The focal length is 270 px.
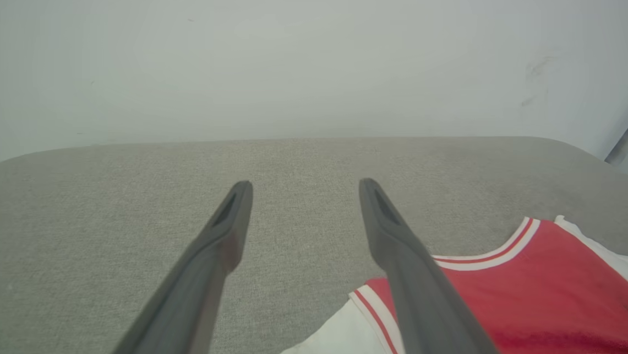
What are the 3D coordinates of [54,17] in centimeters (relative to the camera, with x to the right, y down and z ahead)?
(-46.0, -28.2, 44.4)

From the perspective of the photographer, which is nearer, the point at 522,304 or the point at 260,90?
the point at 522,304

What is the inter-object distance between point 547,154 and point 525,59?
0.309m

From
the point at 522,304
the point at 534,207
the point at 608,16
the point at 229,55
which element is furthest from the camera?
the point at 608,16

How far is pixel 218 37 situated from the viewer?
0.509m

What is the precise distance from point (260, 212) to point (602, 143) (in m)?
1.221

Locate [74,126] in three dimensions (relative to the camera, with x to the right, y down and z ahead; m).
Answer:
(-0.514, -0.108, 0.560)

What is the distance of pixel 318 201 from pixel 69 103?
1.901 feet

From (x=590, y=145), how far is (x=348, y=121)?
897mm

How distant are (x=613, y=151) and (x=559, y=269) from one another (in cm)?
112.4

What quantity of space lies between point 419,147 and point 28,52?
73.5 cm

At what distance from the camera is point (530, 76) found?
67.2 centimetres

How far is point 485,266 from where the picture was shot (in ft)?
0.835

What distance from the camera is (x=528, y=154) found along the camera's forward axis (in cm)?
47.7

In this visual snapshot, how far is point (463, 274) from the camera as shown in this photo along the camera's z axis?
24.6 cm

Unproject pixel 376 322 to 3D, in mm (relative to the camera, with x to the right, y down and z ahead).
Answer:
(46, 109, 202)

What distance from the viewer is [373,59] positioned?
58.2 cm

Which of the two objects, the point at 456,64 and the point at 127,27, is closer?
the point at 127,27

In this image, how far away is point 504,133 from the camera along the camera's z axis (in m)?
0.768

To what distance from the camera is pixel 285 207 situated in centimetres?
30.4

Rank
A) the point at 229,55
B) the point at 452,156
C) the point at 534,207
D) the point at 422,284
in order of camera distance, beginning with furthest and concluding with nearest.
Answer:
the point at 229,55
the point at 452,156
the point at 534,207
the point at 422,284

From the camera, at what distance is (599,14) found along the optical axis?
1.974 feet

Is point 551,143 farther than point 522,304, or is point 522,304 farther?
point 551,143
